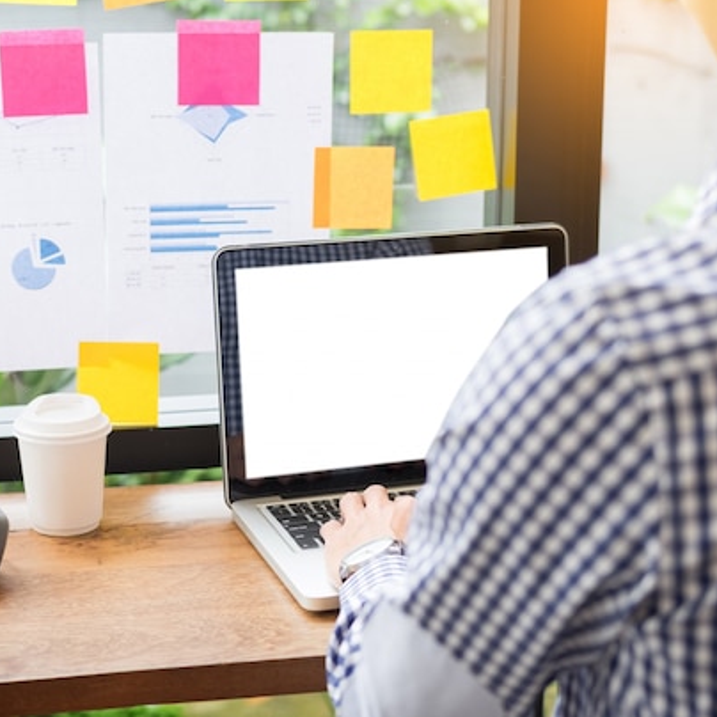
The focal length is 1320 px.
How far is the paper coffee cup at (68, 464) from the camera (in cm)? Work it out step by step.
Endpoints: (62, 392), (62, 536)
Actual span ≈ 15.4 cm
Apparent span = 536 − 392 = 144 px
Distance from the camera = focal length × actual span ÷ apparent span = 1320 × 15.4 ÷ 144 = 141.2 cm
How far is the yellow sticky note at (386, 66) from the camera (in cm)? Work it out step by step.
Endpoints: (390, 29), (390, 112)
Actual span ≈ 10.3 cm
Apparent span = 112 − 29 = 83 px
Distance from the camera = focal length × actual span ÷ apparent span = 1320 × 10.3 ÷ 83 = 163.8 cm
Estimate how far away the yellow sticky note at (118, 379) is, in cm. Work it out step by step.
Endpoints: (117, 341), (117, 427)
Actual span ≈ 10.5 cm
Apparent span = 427 − 341 = 86 px
Distance from the camera = focal length × actual span ÷ apparent span = 1320 × 10.5 ÷ 86 = 161.2 cm
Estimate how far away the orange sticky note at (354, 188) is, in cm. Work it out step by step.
Endpoints: (353, 146), (353, 230)
Actual span ≈ 10.5 cm
Apparent span = 230 − 146 = 84 px
Distance from the camera = focal length × actual span ÷ apparent span = 1320 × 10.5 ÷ 84 = 165.0 cm
